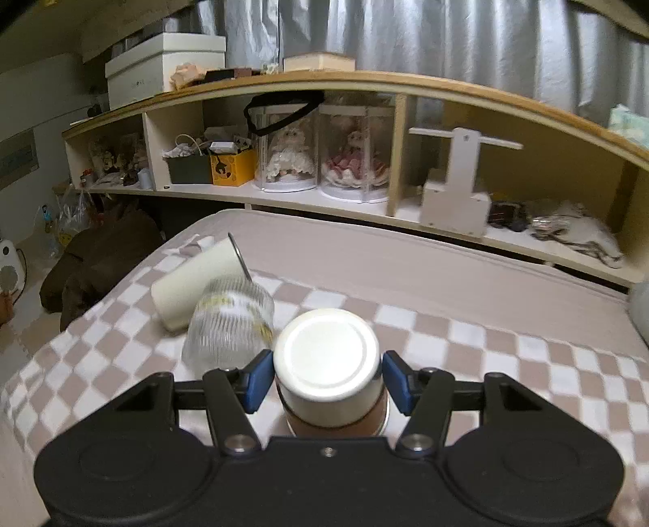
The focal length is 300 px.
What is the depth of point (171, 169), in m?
0.77
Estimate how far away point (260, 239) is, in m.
0.54
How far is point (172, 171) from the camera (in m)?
0.78
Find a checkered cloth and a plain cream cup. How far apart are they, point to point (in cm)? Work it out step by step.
Checkered cloth: at (118, 343), depth ≈ 27.8 cm
Plain cream cup: at (325, 355), depth ≈ 11.8 cm
Gap across the image ≈ 24.5 cm
Depth gap = 27.8 - 11.8 = 16.0 cm
Distance = √(gap across the image² + depth gap²) = √(24.5² + 16.0²) = 29.3 cm
